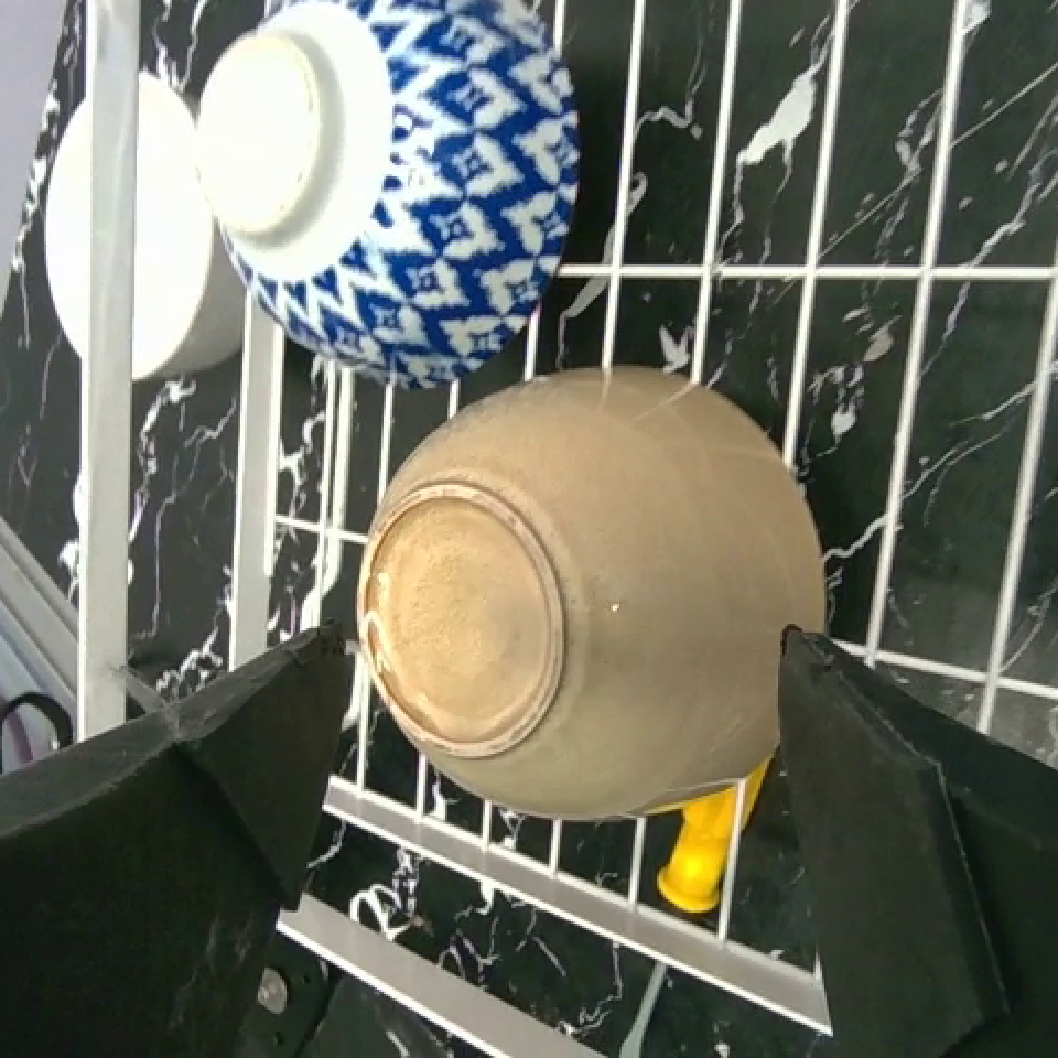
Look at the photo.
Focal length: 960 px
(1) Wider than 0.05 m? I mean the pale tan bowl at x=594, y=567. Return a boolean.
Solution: True
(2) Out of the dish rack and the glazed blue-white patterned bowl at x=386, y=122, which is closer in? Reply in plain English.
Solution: Of the dish rack and the glazed blue-white patterned bowl at x=386, y=122, the one in front from the camera's view is the glazed blue-white patterned bowl.
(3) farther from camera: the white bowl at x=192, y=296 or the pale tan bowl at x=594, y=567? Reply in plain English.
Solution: Between the white bowl at x=192, y=296 and the pale tan bowl at x=594, y=567, the greater distance from the camera belongs to the white bowl.
